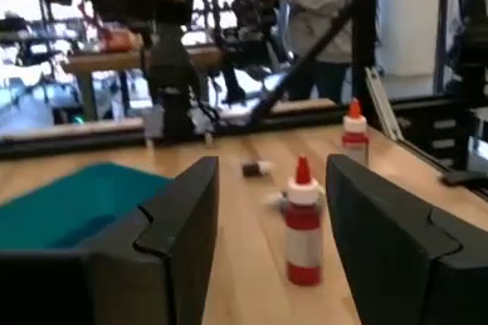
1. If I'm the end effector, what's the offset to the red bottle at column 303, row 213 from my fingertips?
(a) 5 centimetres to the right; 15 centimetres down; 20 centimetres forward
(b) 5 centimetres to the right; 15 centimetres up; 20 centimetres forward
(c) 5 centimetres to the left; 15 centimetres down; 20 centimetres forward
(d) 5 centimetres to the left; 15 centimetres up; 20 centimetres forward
(a)
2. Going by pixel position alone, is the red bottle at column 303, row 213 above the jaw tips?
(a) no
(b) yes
(a)
